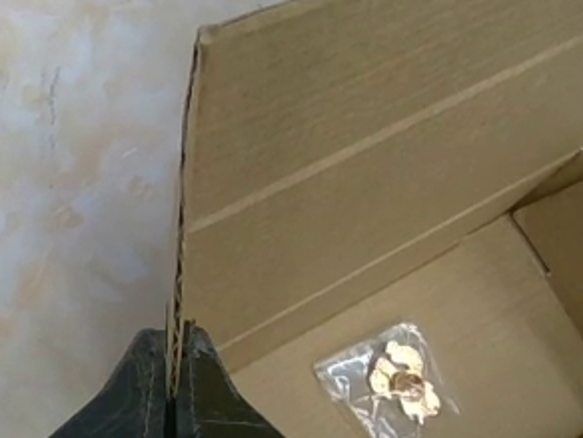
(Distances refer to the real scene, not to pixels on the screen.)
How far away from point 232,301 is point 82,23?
163 mm

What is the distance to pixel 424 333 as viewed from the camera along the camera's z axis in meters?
0.296

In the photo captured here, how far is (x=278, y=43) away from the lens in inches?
4.02

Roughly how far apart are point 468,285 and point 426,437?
60mm

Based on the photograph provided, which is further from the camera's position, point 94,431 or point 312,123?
point 312,123

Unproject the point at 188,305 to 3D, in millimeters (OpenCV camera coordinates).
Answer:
(-22, 18, 163)

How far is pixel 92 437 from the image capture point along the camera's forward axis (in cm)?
8.9

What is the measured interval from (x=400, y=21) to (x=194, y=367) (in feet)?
0.196

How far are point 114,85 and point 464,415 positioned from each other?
17.8cm

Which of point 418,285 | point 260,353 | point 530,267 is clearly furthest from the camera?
point 530,267

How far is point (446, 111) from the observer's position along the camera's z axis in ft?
0.529

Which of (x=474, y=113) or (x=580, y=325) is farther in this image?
(x=580, y=325)

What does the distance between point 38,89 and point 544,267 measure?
206 millimetres

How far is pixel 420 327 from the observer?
0.296 meters

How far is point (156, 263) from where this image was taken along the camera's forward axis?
27.8cm

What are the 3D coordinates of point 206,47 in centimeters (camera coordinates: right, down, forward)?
(-1.0, -2.1, 9.4)

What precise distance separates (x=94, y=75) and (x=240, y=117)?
0.197 m

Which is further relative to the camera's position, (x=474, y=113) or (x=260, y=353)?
(x=260, y=353)

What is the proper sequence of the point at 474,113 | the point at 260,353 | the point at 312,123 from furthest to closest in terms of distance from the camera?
1. the point at 260,353
2. the point at 474,113
3. the point at 312,123

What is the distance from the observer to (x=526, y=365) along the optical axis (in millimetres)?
306

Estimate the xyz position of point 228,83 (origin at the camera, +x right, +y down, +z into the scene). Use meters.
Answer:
(-0.008, -0.018, 0.102)

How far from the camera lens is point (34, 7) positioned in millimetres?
292

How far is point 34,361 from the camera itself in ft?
0.831
